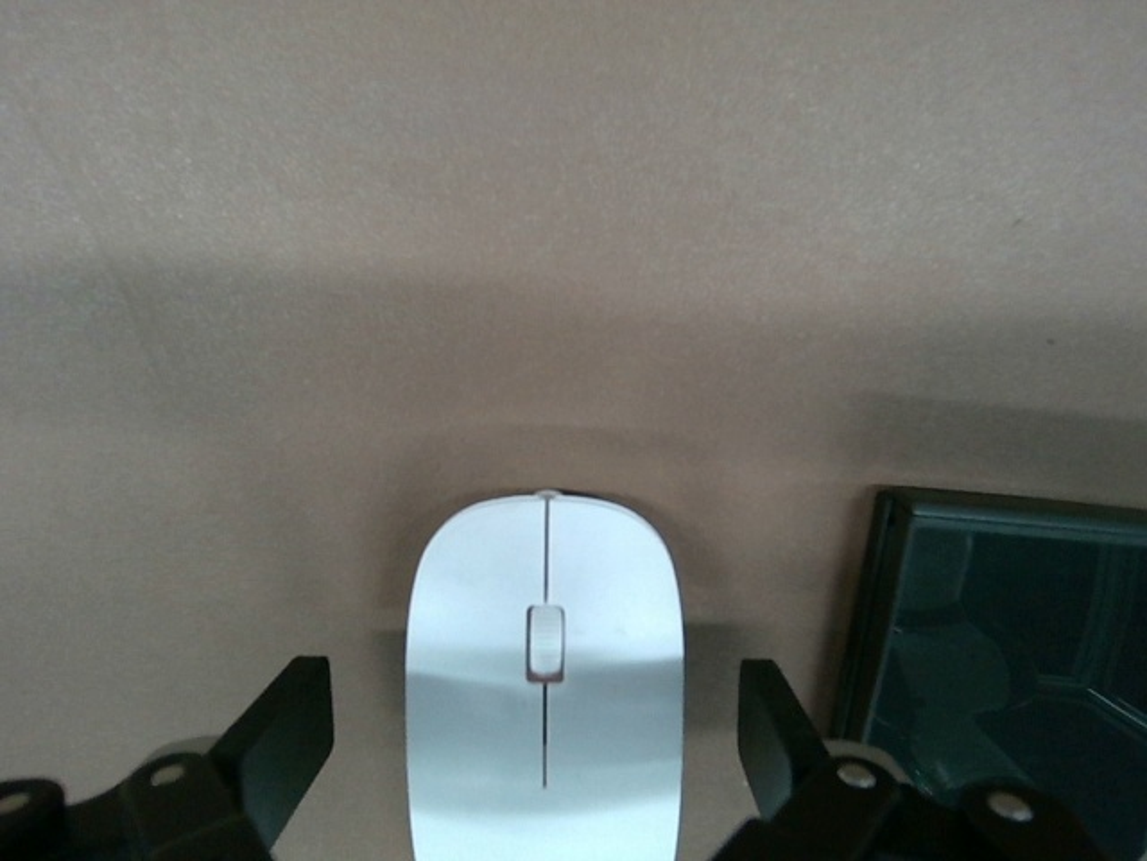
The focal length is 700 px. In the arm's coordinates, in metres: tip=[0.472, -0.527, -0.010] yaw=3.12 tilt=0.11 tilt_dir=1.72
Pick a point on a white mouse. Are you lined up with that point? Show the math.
White mouse: pixel (547, 682)
Where the gripper would land: (535, 701)
Error right in the picture ≈ 0.005 m
Error up in the picture ≈ 0.021 m
Picture right, in the arm's axes = (cos(yaw), sin(yaw)) = (cos(3.12), sin(3.12)) = (-1.000, 0.022)
Picture up, in the arm's axes = (-sin(yaw), cos(yaw)) = (-0.022, -1.000)
Move = error right × picture right + error up × picture up = 0.005 × (-1.000, 0.022) + 0.021 × (-0.022, -1.000) = (-0.005, -0.021) m
Goal = tip + move = (0.472, -0.527) + (-0.005, -0.021) = (0.467, -0.548) m
Length of the move = √((-0.005)² + (-0.021)²) = 0.022 m
Lined up (within 0.02 m)? 0.022 ≥ 0.02, so no
